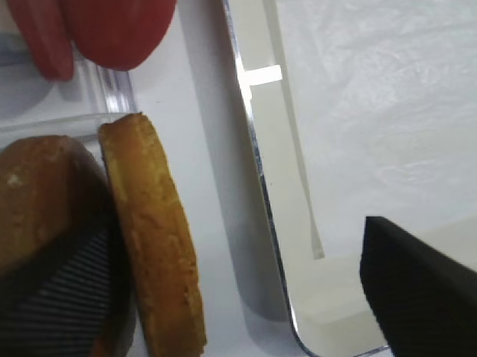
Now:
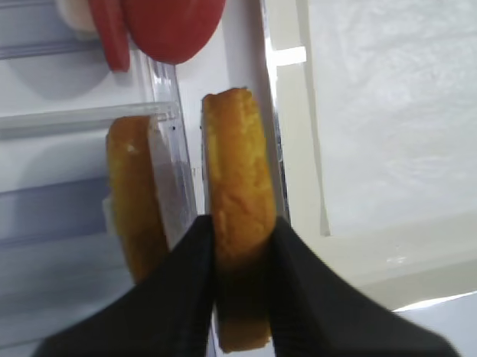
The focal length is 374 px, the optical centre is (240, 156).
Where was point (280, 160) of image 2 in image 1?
[260, 174]
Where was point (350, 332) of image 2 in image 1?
on the gripper
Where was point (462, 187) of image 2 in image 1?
[460, 192]
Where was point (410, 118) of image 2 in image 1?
[397, 119]
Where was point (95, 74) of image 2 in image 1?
[36, 88]
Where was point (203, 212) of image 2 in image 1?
hidden
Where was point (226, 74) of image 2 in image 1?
[191, 81]
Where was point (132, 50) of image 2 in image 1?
[80, 59]
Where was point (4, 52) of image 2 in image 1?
out of view
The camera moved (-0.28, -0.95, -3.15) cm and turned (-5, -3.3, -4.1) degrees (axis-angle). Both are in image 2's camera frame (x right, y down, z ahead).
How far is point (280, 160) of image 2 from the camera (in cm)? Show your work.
Same point in image 1: (260, 174)
Lens distortion: small
With the camera's turn undone = (260, 174) rotated by (5, 3.3, 4.1) degrees = (281, 144)
Shift in y = 144 - 160 = -16 px
Pixels from centre = 144 - 156 = -12 px
Depth = (focal length * move down - pixels from centre * move ahead) / shift = (374 * (-0.95) - (-12) * (-3.15)) / (-16) = (-355.3 - 37.8) / (-16) = -393.1 / (-16) = 24.6 cm
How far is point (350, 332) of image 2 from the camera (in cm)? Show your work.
Same point in image 1: it moves with the camera, so can't triangulate
Depth by eye: about 5.9 cm
